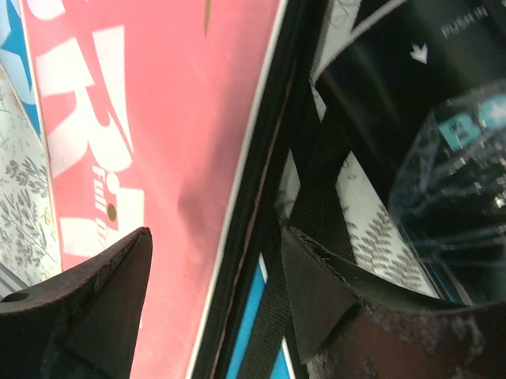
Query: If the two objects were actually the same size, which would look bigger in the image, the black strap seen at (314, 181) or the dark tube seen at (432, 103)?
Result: The dark tube.
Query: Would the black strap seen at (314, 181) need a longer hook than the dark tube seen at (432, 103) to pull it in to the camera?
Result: Yes.
